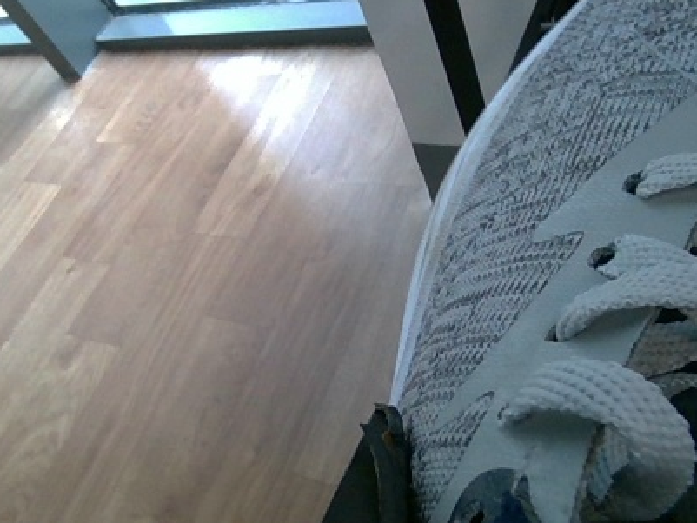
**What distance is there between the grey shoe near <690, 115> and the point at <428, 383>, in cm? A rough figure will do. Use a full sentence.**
Between the grey shoe near <690, 115> and the point at <428, 383>, the distance is 6 cm.

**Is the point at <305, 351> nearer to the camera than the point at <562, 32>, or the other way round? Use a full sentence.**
Between the point at <305, 351> and the point at <562, 32>, the nearer to the camera turns out to be the point at <562, 32>.

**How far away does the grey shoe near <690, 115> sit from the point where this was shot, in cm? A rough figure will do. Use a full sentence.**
Seen from the camera, the grey shoe near <690, 115> lies at a depth of 10 cm.

